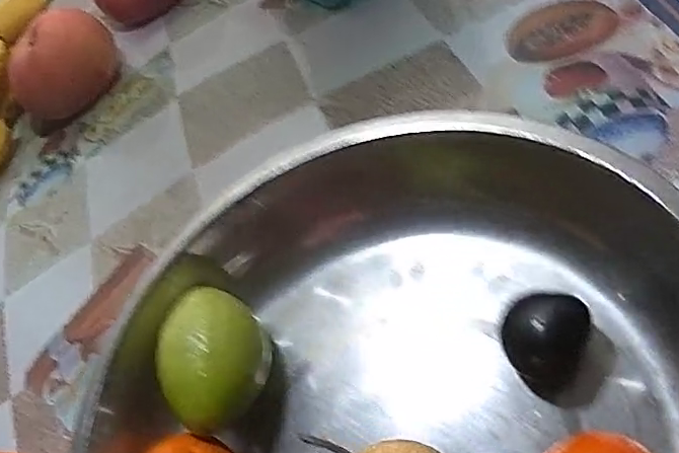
Input: If this image were projected onto a see-through screen, is the dark fruit near <545, 329> on the right or left for viewers on the projector's side?
Output: Right.
Input: Reading the scene right to left like a line of text, which comes first, the green fruit near <213, 353> or the dark fruit near <545, 329>?
Output: The dark fruit.
